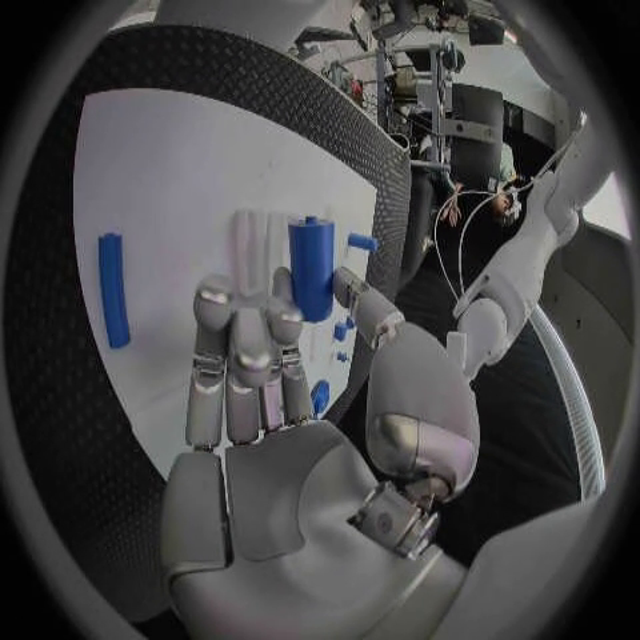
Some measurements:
Prompt: How far off is the spot at <256, 244> from whoever took this picture, in cm?
Response: 14.4 cm

Prompt: How far off is the spot at <184, 310> from whoever took this picture, in cm?
Response: 11.0 cm

Prompt: How far off is the spot at <251, 295> from whoever took this picture, in cm?
Response: 15.4 cm

Prompt: How far off is the spot at <279, 231> from whoever took this picture, in cm?
Response: 15.9 cm

Prompt: How far off is the spot at <183, 196> from whoever took this picture, in cm?
Response: 8.7 cm

Prompt: How far off is the spot at <274, 264> from whoever took this picture, in cm?
Response: 16.5 cm

